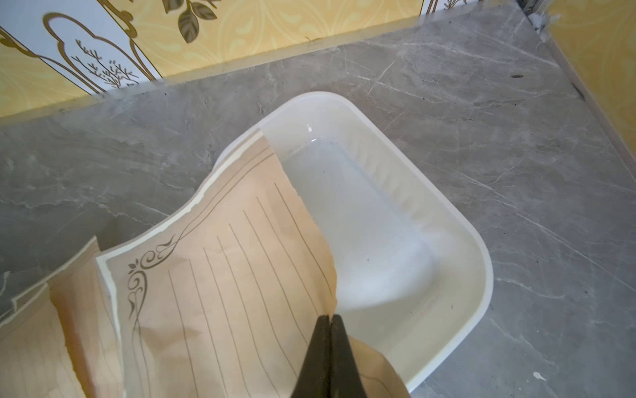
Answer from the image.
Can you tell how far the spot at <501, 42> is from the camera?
33.0 cm
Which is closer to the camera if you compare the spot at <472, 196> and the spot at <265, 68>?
the spot at <472, 196>
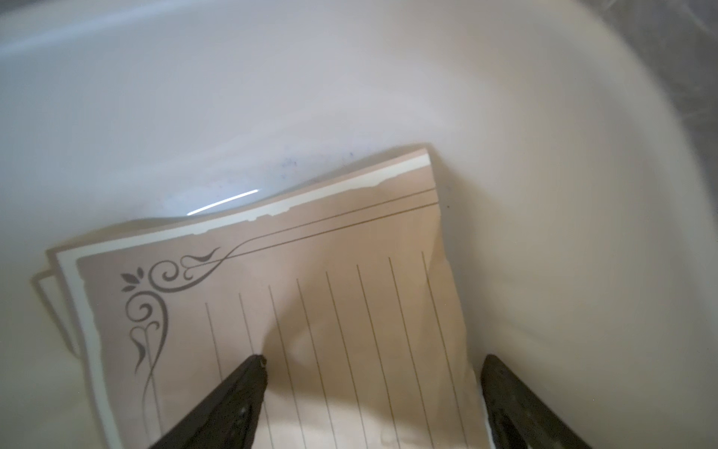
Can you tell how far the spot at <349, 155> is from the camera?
9.7 cm
